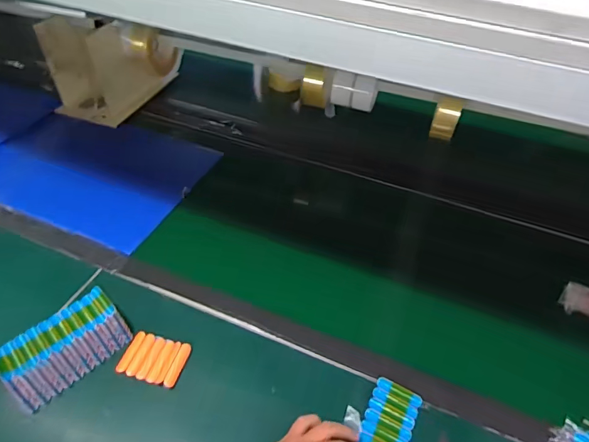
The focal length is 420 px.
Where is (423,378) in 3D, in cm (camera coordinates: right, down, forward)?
(21.3, 25.9, 70.0)

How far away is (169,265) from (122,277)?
2.99 inches

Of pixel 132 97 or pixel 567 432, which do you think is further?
pixel 132 97

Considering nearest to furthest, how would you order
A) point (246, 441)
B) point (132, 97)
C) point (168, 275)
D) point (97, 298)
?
point (246, 441) < point (97, 298) < point (168, 275) < point (132, 97)

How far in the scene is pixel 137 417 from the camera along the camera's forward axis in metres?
0.549

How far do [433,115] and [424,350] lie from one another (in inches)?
18.18

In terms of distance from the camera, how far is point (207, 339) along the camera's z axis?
1.984 feet

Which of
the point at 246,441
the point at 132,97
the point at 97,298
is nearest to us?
the point at 246,441

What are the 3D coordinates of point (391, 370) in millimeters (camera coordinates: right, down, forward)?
(149, 230, 650)

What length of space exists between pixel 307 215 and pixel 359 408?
21.26 inches

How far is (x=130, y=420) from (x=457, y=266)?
0.597 meters

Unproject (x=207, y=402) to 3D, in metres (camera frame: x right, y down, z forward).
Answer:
(-0.117, 0.242, 0.564)

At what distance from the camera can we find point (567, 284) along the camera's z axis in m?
0.721

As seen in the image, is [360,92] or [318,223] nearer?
[360,92]

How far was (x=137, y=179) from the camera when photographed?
39.62 inches

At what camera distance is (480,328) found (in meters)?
0.785

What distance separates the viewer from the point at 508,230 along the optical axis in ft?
2.472

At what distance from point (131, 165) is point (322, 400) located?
70.8 cm

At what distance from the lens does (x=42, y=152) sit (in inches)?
35.50

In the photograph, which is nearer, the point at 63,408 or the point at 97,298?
the point at 63,408

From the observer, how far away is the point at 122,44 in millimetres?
934

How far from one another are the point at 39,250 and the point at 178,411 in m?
0.414

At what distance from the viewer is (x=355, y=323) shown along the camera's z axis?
82.3 centimetres
